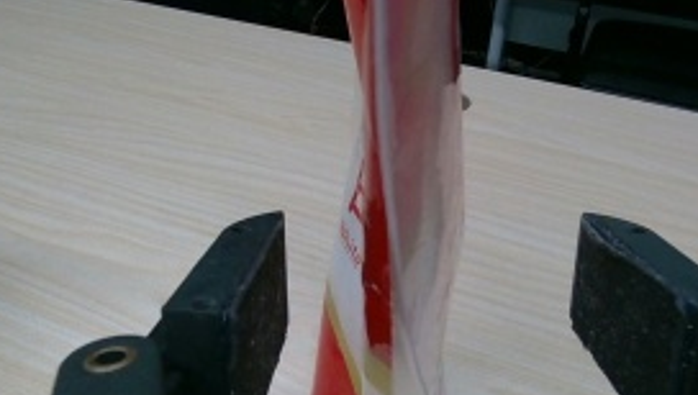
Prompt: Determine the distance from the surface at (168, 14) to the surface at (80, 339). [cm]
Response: Approximately 44.8 centimetres.

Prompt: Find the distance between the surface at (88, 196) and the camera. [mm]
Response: Approximately 333 millimetres.

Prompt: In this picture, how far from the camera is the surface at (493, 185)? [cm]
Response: Approximately 34.9 centimetres.

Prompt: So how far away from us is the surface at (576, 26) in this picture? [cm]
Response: Approximately 109.7 centimetres.

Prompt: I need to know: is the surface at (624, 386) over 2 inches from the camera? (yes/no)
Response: Yes.

